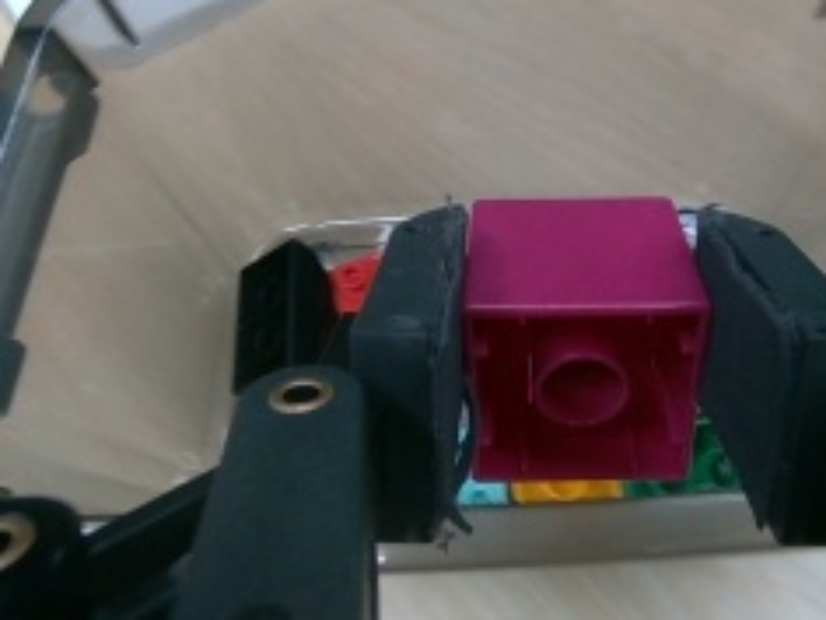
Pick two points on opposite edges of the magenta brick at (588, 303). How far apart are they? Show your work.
Actual size: about 4.2 cm
Opposite edges: (588, 201), (588, 478)
Size in the image = 478 - 201 = 277 px
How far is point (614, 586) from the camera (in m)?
0.243
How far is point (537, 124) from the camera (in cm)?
28.4
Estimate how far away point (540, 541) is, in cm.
13.0
